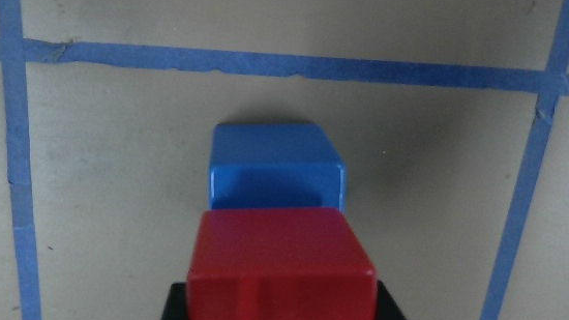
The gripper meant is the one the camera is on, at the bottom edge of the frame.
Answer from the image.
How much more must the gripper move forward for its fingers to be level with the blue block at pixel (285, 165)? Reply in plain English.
That'd be 1.6cm.
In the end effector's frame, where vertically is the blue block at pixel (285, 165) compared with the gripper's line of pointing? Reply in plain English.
It's 4.5cm up.
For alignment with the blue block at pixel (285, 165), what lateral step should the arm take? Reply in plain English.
Estimate: 0.4cm right.
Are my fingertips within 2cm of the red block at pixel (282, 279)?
No.
